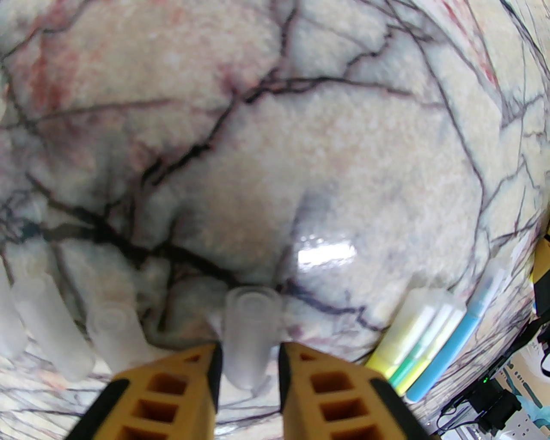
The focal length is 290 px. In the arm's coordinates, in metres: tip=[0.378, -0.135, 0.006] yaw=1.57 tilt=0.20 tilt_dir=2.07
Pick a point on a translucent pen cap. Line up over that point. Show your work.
Translucent pen cap: pixel (252, 334)
Spot straight below the gripper: (234, 343)
Error right in the picture ≈ 0.003 m
Error up in the picture ≈ 0.014 m
Picture right, in the arm's axes = (cos(yaw), sin(yaw)) = (cos(1.57), sin(1.57)) = (0.001, 1.000)
Picture up, in the arm's axes = (-sin(yaw), cos(yaw)) = (-1.000, 0.001)
Move = error right × picture right + error up × picture up = 0.003 × (0.001, 1.000) + 0.014 × (-1.000, 0.001) = (-0.014, 0.003) m
Target = tip + move = (0.378, -0.135) + (-0.014, 0.003) = (0.364, -0.132) m
Distance to move = √((-0.014)² + 0.003²) = 0.014 m
Lined up already (within 0.02 m)? 0.014 < 0.02, so yes
